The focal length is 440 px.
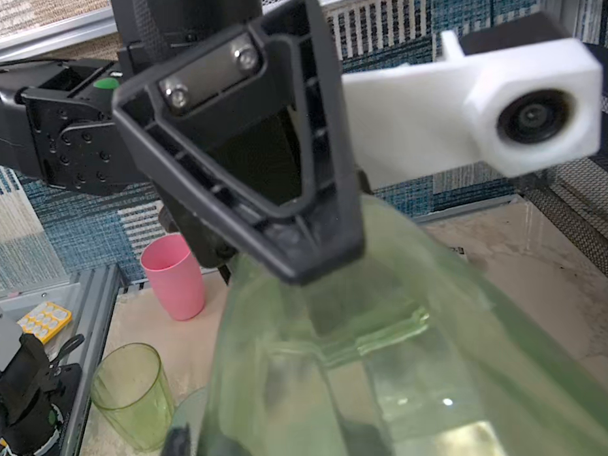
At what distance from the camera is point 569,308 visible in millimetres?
597

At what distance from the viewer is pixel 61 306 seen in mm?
704

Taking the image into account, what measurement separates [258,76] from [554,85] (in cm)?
9.9

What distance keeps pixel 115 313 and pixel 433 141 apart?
0.636 meters

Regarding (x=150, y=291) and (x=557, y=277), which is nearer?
(x=557, y=277)

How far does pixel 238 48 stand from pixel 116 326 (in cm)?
62.6

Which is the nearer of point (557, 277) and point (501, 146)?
point (501, 146)

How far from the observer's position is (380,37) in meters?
0.666

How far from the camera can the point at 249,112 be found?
131 mm

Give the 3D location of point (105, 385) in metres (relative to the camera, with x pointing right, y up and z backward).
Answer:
(-0.230, -0.171, -0.479)

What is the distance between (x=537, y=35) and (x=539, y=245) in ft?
1.840

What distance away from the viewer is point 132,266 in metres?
0.793

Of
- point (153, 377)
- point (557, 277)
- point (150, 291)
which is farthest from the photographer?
point (150, 291)

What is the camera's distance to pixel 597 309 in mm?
591

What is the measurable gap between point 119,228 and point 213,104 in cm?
69.3

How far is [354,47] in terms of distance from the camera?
665mm

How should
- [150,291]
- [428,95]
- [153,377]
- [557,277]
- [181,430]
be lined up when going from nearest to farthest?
[181,430] → [428,95] → [153,377] → [557,277] → [150,291]

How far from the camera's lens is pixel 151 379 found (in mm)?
482

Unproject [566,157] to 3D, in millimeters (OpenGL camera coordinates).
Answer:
(88, 24, -180)

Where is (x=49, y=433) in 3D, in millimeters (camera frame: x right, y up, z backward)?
(-311, -238, -495)

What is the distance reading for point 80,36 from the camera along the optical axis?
0.535m

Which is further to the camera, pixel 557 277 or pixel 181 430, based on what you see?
pixel 557 277

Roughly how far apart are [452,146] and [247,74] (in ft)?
0.288
